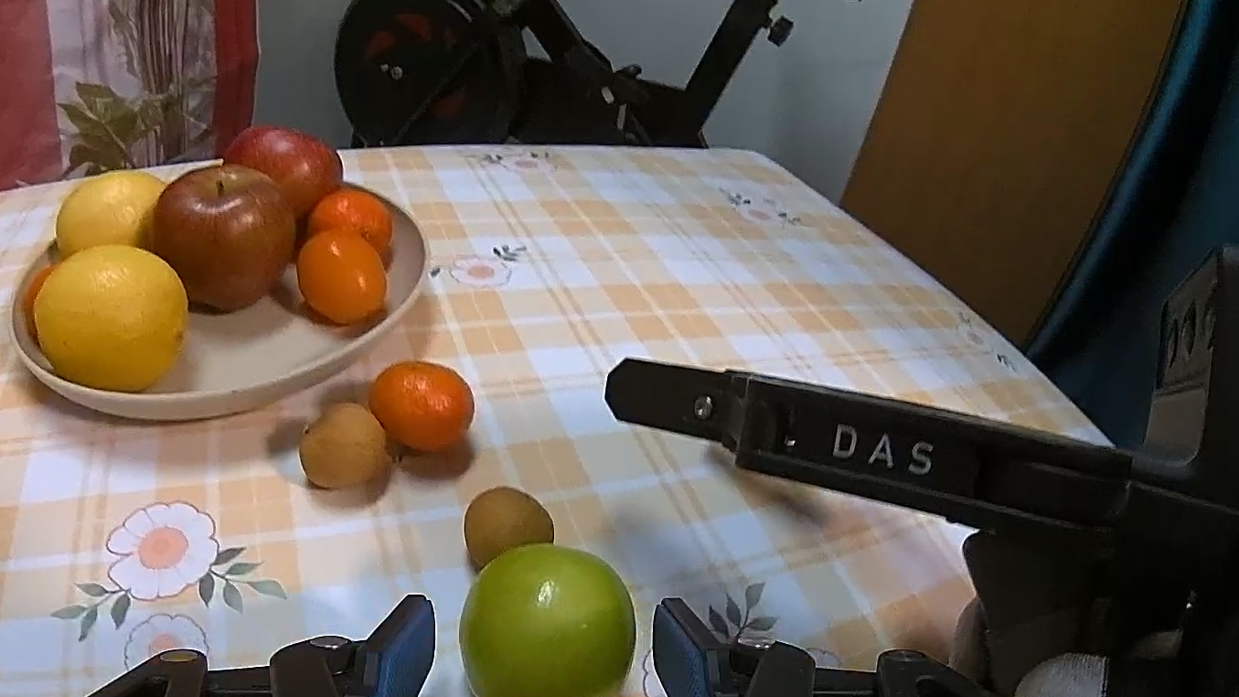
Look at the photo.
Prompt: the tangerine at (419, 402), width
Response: Around 3.6cm

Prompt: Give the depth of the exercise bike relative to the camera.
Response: Around 119.6cm

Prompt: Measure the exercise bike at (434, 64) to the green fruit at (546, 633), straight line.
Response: Around 134.4cm

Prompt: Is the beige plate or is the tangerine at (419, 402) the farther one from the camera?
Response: The beige plate

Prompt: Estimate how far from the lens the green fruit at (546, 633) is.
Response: Around 13.9cm

